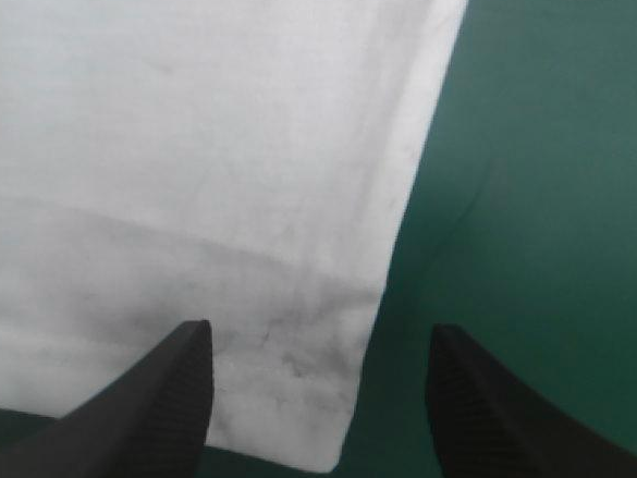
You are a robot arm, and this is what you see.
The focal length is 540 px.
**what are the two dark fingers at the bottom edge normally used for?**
Gripping and holding objects

**What's the camera's distance to the point at pixel column 208, row 147, in cm? Number only.**
12.4

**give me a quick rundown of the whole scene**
A piece of white, fabric-like material lies over a dark green surface, covering the left side of the view and leaving the right side bare. Two dark gripper fingers reach in from the bottom, the left one over the white material and the right one over the green. The image is a bit blurry.

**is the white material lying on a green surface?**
Yes, it is

**Point column 343, row 456 is how far from the camera, in cm? Number only.**
15.3

**How far away does point column 272, row 355 sit from the point where this was shot, in cm? Number only.**
14.0

**Find the distance between the point at pixel column 208, row 147 and point column 297, row 241. Give it in cm. Number only.**
3.1

